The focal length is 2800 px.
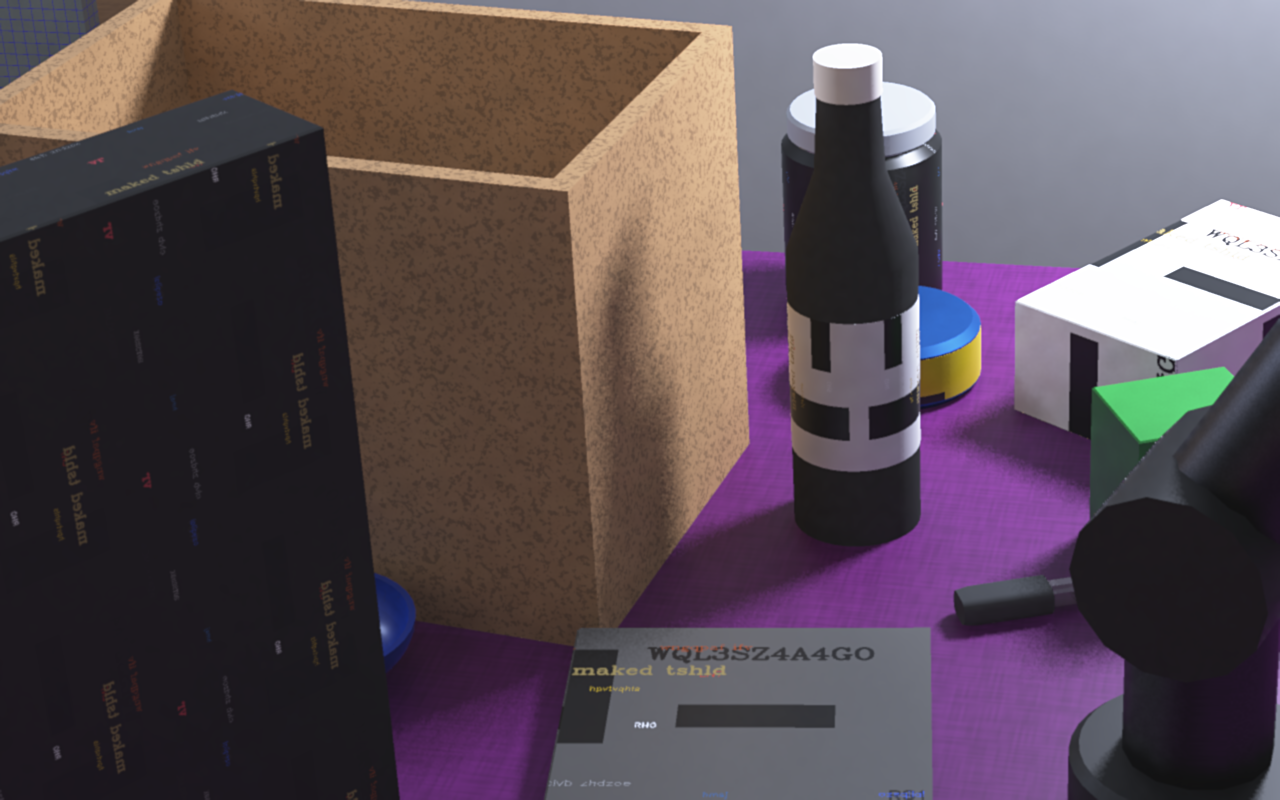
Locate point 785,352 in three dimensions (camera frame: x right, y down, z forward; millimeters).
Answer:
(77, -25, 1491)

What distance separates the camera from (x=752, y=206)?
190.5 cm

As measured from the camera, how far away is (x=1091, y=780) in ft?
3.522

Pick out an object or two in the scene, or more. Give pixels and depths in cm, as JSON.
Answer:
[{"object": "bottle", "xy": [853, 321], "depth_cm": 125.3}, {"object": "plug", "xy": [1012, 599], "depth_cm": 123.5}]

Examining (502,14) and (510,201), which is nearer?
(510,201)

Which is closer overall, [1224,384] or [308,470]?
[308,470]

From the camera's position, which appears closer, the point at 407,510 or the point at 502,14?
the point at 407,510

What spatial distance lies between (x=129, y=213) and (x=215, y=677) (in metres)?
0.184

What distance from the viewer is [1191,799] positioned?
41.61 inches

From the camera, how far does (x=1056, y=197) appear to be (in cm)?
184.7

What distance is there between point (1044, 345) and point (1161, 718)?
36.2cm

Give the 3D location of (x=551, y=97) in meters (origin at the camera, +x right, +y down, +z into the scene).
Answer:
(-0.042, -0.145, 1.341)

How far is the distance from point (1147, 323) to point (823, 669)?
11.21 inches

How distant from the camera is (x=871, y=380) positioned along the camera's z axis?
1267 mm

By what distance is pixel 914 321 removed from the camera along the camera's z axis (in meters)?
1.271

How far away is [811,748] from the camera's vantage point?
113.4 cm

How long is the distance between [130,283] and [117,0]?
359.0 cm

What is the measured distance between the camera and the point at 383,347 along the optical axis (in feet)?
3.959
